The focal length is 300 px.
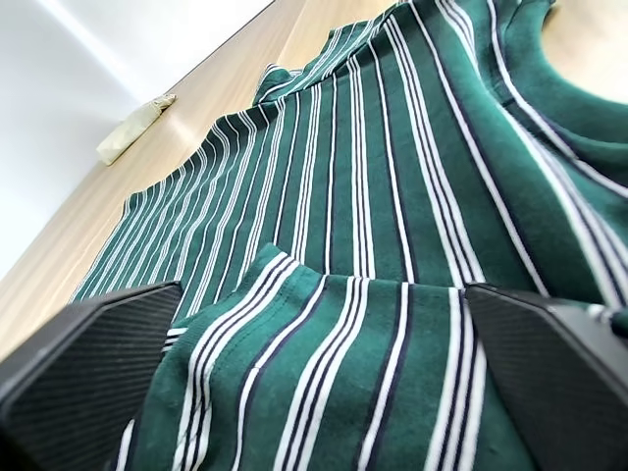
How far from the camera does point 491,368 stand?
0.076 m

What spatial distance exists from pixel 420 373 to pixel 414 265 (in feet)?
0.170

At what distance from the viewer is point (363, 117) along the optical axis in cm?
20.1

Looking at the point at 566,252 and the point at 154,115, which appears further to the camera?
the point at 154,115

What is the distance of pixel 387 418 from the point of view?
0.251 ft

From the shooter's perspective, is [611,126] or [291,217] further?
[291,217]

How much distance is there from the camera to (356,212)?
15.6 centimetres

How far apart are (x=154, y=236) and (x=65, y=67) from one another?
2.612 ft

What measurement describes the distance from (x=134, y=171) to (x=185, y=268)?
38.8 centimetres

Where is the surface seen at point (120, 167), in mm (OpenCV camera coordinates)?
(-400, -187, 599)

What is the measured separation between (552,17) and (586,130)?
0.100 metres

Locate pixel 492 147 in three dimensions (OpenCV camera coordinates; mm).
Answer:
(70, -46, 121)

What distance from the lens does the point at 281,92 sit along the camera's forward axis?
31.5 centimetres

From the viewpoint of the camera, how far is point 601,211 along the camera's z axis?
0.305 feet

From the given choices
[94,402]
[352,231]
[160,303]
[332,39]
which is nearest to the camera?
[94,402]

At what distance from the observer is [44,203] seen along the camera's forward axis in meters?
0.683

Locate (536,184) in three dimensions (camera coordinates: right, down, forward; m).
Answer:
(0.075, -0.026, 0.102)

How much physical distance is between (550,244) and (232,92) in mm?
484

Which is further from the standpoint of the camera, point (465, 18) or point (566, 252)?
point (465, 18)

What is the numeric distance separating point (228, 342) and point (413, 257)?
0.080 metres

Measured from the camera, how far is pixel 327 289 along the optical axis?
11.1 centimetres

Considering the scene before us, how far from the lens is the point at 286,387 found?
0.288 ft

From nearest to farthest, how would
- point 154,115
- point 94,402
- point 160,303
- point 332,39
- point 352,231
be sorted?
point 94,402
point 160,303
point 352,231
point 332,39
point 154,115
